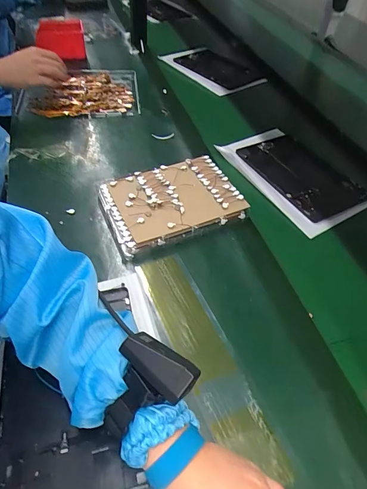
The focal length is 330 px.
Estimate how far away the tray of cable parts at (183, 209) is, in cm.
56.8
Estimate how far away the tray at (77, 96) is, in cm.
82.3
